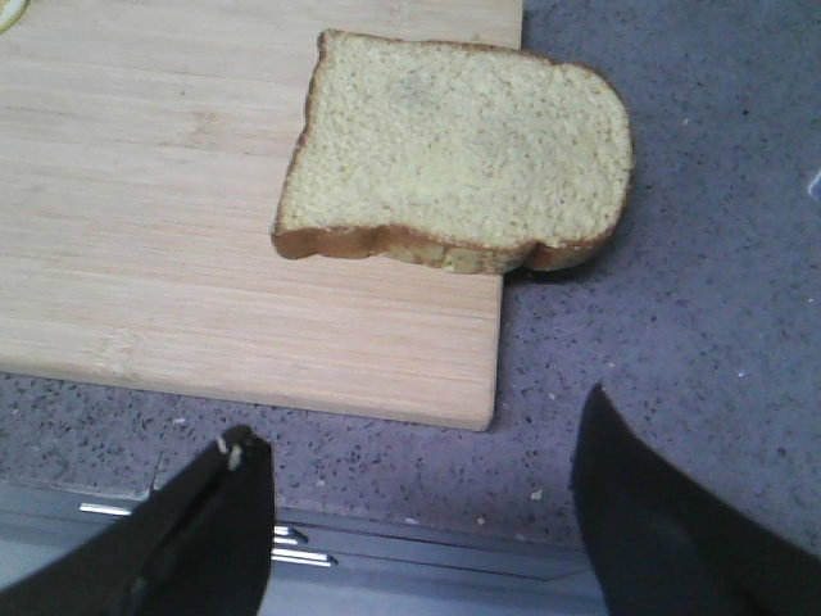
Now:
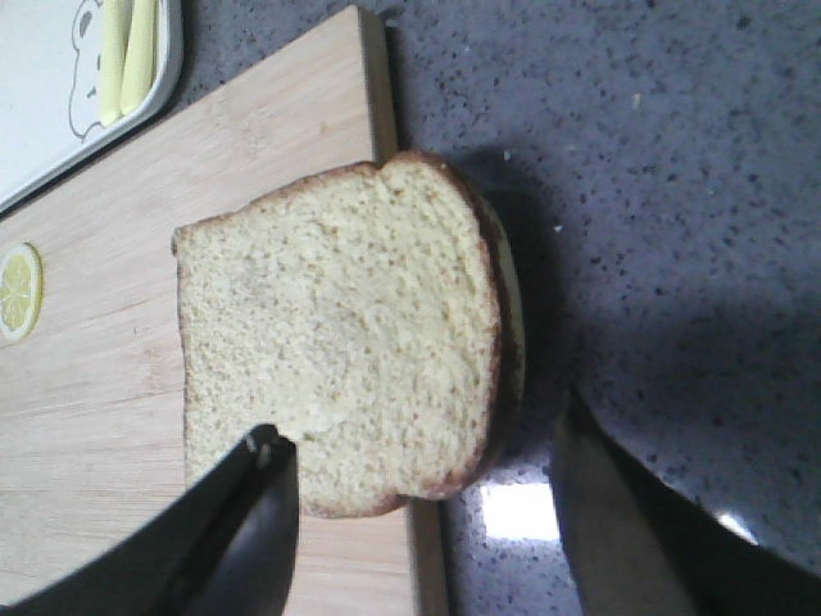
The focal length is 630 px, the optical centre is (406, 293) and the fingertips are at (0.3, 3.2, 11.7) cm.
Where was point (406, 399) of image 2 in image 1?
[555, 191]
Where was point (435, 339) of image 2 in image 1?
[586, 164]
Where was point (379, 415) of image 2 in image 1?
[529, 195]
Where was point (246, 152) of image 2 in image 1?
[389, 22]
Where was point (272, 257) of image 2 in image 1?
[441, 79]
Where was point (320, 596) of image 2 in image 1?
[389, 329]
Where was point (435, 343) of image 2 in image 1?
[585, 166]
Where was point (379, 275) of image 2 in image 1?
[546, 118]
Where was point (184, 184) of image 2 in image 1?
[302, 15]
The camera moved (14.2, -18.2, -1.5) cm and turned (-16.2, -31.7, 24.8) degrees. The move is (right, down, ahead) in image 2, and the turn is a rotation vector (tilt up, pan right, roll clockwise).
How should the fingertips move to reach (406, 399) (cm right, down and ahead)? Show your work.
Same point in image 1: (555, 191)
Lens distortion: small
Without the rotation = (555, 191) rotated by (16.2, 31.7, -24.8) degrees = (929, -267)
Disparity in y = -267 − 399 = -666 px
Pixels from centre = -267 − 293 = -560 px
Depth = (focal length × move down − pixels from centre × move ahead) / disparity = (630 × (-18.2) − (-560) × (-1.5)) / (-666) = (-11466 − 840) / (-666) = -12306 / (-666) = 18.5 cm
Right of the camera = (x − centre x) × depth / focal length = (406 − 406) × 18.5 / 630 = 0.0 cm
Down from the camera = (y − centre y) × depth / focal length = (399 − 293) × 18.5 / 630 = 3.1 cm
From the fingertips = (right, down, depth) − fingertips = (0.0, 3.1, 18.5) − (0.3, 3.2, 11.7) = (-0.3, -0.1, 6.8) cm
If I closed now, would that point be between the fingertips? no
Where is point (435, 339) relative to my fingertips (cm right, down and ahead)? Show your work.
Same point in image 1: (586, 164)
Lens distortion: small
Without the rotation = (586, 164) rotated by (16.2, 31.7, -24.8) degrees = (975, -350)
Disparity in y = -350 − 339 = -689 px
Pixels from centre = -350 − 293 = -643 px
Depth = (focal length × move down − pixels from centre × move ahead) / disparity = (630 × (-18.2) − (-643) × (-1.5)) / (-689) = (-11466 − 964.5) / (-689) = -12430.5 / (-689) = 18.0 cm
Right of the camera = (x − centre x) × depth / focal length = (435 − 406) × 18.0 / 630 = 0.8 cm
Down from the camera = (y − centre y) × depth / focal length = (339 − 293) × 18.0 / 630 = 1.3 cm
From the fingertips = (right, down, depth) − fingertips = (0.8, 1.3, 18.0) − (0.3, 3.2, 11.7) = (0.5, -1.9, 6.3) cm
If I closed now, would that point be between the fingertips? no
